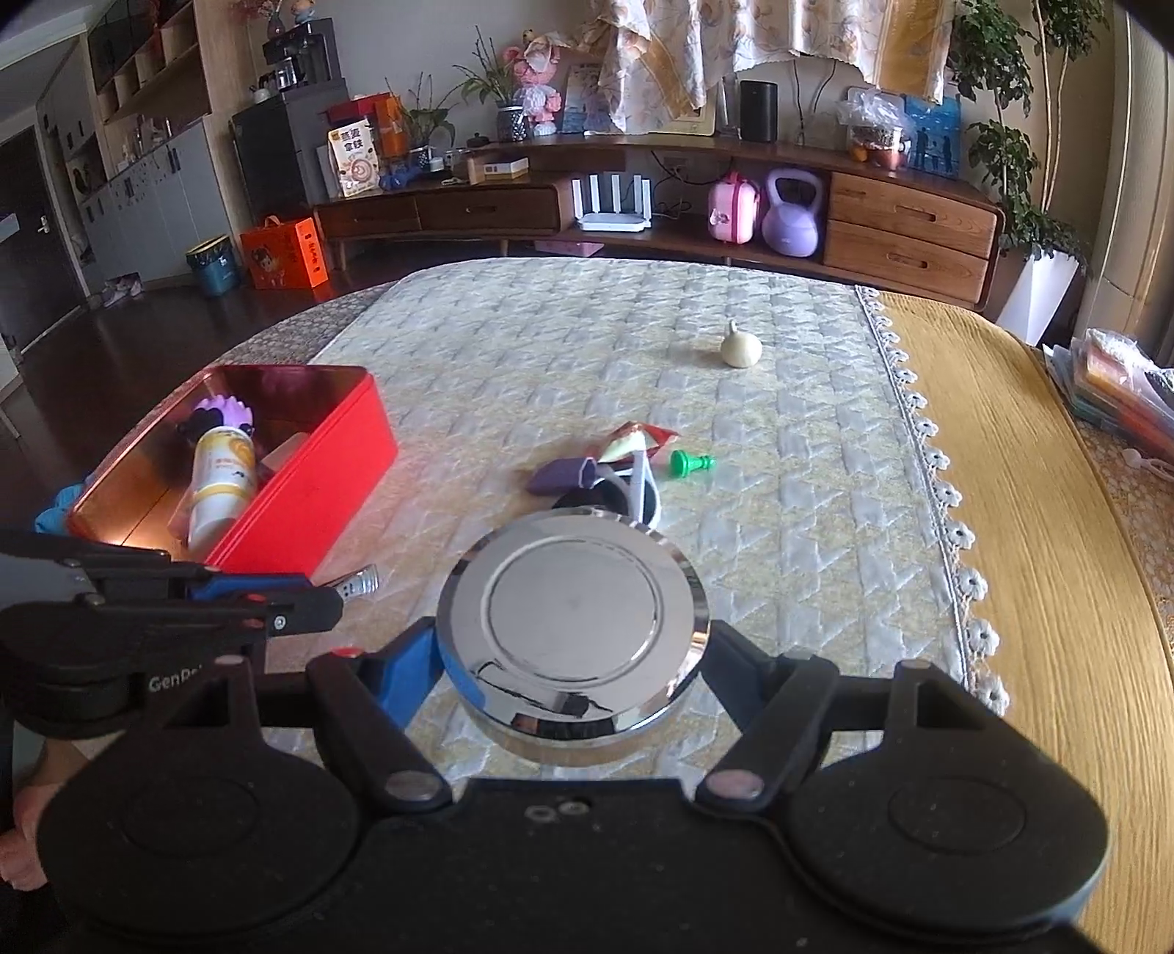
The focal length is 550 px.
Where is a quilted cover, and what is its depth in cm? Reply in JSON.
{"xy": [821, 541], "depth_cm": 27.1}
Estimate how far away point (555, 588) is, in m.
0.116
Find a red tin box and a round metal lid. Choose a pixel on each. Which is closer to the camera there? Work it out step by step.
Red tin box: at (303, 508), depth ≈ 26.9 cm
Round metal lid: at (572, 621), depth ≈ 11.1 cm
Depths: 11.1 < 26.9
Answer: round metal lid
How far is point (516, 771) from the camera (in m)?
0.199
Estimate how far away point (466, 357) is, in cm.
44.2
